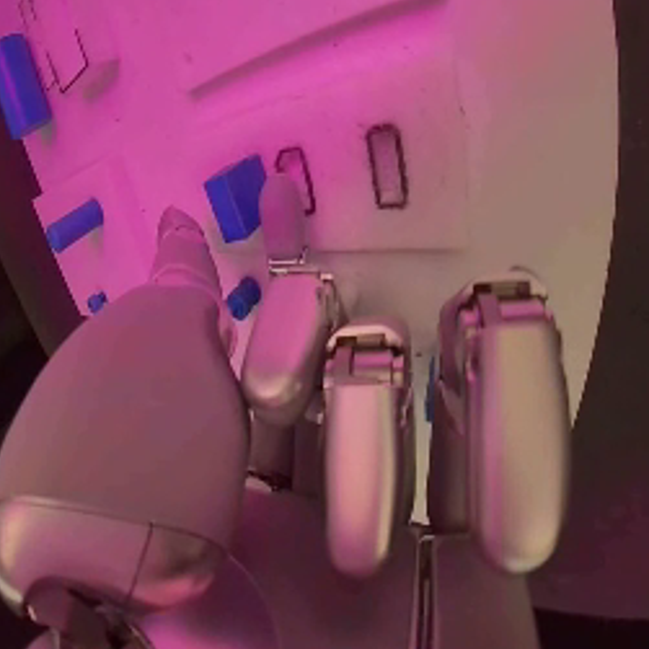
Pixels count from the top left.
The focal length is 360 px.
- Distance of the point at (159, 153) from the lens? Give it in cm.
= 16.4
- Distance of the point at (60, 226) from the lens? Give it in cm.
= 16.6
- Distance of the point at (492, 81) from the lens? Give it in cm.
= 9.8
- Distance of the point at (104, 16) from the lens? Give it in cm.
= 12.6
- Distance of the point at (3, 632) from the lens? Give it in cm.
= 39.4
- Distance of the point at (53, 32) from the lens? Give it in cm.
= 12.5
